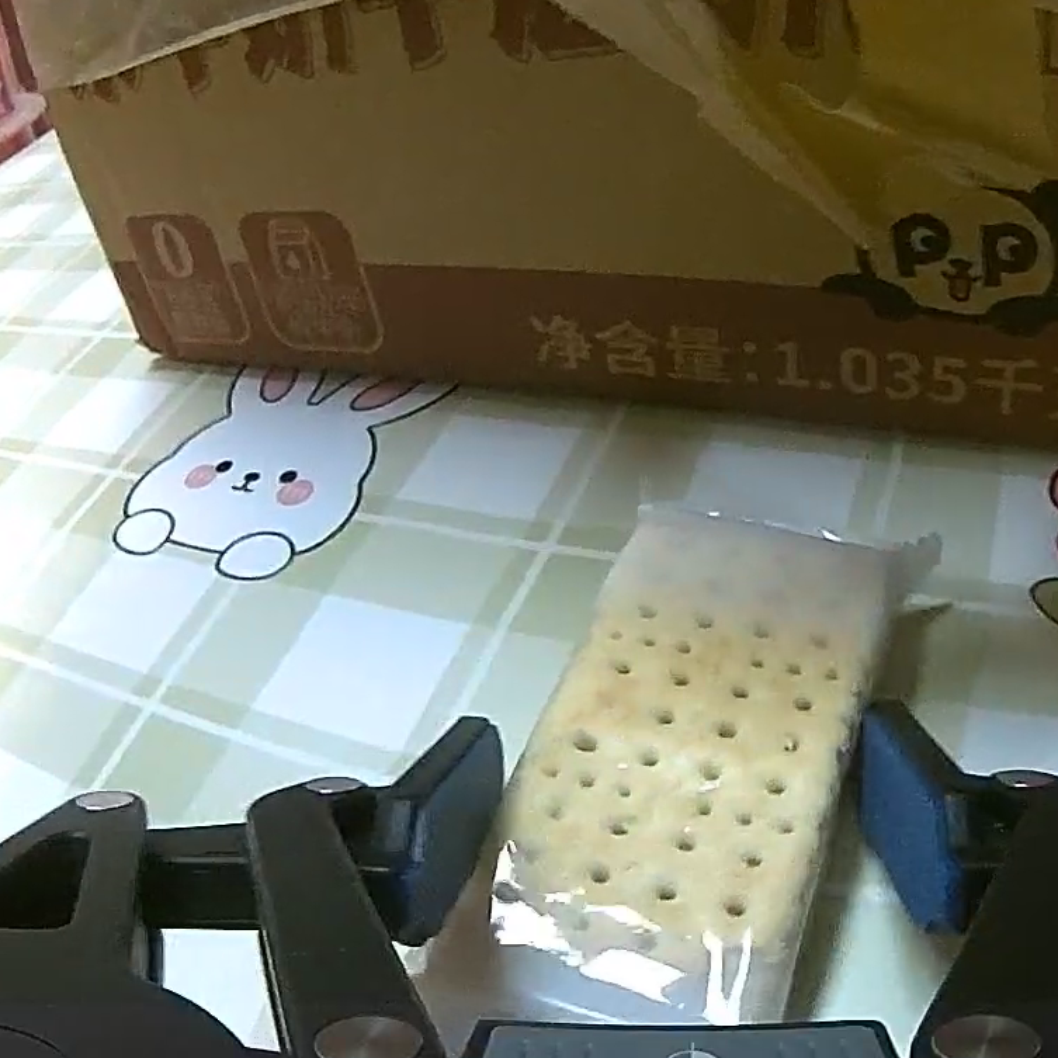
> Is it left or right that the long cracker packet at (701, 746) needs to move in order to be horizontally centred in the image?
left
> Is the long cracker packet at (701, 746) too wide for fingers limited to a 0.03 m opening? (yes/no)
Yes
